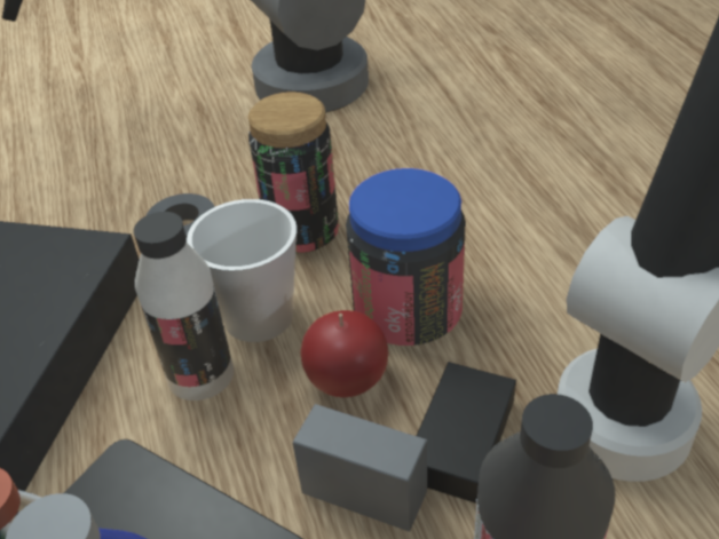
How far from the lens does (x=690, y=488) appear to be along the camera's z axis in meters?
0.51

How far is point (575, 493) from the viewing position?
0.36 metres

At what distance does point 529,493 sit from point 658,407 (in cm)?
16.8

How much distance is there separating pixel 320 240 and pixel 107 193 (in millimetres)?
225

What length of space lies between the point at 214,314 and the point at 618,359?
257mm

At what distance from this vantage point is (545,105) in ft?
2.75

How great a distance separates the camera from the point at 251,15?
1.03 m

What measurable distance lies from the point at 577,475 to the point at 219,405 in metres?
0.29

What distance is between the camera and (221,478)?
1.746 ft

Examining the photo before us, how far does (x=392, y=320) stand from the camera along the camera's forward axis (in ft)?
1.92

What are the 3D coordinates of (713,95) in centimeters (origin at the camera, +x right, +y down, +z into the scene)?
(17.1, -8.4, 39.6)

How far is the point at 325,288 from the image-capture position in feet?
2.16

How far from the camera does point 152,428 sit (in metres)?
0.56

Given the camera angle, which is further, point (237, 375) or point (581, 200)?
point (581, 200)

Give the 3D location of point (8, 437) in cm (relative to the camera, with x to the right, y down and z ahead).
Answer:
(-21.6, 10.4, 50.9)

